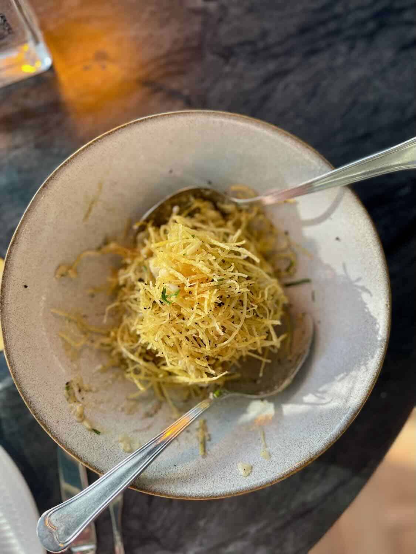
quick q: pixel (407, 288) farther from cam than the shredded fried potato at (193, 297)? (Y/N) Y
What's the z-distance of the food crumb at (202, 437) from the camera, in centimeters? It's about 40.6 cm away.
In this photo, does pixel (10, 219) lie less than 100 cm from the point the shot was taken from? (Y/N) Y
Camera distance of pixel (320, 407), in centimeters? 40.2 cm, roughly.
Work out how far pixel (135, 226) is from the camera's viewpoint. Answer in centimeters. Looks like 43.6 cm.
